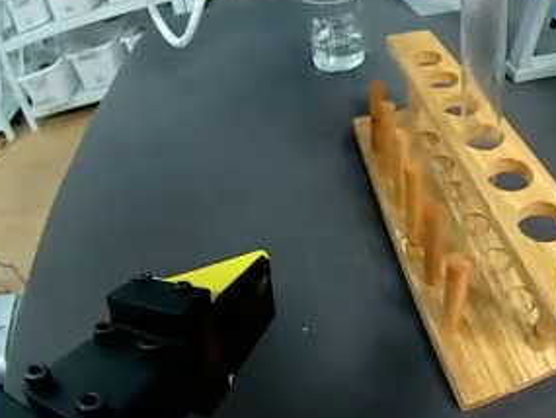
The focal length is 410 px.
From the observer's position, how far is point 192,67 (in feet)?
1.670

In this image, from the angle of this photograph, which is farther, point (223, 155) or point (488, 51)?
point (223, 155)

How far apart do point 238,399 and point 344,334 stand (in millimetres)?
71

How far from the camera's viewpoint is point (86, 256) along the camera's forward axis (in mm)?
313

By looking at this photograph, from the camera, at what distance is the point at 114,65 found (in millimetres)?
1960

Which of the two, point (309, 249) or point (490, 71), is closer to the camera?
point (490, 71)

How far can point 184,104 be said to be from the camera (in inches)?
17.45

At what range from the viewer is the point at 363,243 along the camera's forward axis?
0.264 meters

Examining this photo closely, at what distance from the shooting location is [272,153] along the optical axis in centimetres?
34.9

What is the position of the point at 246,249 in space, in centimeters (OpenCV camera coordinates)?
(-2.2, 2.8, 28.5)

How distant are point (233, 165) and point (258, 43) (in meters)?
0.242

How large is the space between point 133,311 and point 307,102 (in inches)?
13.42

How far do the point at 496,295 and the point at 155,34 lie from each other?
0.645 metres

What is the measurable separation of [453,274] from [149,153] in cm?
31.6

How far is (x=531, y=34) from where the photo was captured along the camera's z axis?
1.006 feet

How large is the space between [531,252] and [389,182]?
5.74 inches

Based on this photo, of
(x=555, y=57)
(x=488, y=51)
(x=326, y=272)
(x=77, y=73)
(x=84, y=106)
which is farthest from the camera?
(x=84, y=106)

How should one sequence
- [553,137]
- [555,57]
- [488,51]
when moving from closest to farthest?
1. [488,51]
2. [553,137]
3. [555,57]

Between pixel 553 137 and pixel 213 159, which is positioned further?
pixel 213 159

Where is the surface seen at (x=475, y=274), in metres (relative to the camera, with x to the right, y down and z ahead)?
(0.106, 0.040, 0.210)

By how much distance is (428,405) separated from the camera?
18.3 cm

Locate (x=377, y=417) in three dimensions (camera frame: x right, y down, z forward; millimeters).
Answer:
(40, 107, 188)

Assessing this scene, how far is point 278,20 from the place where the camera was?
56.4 cm
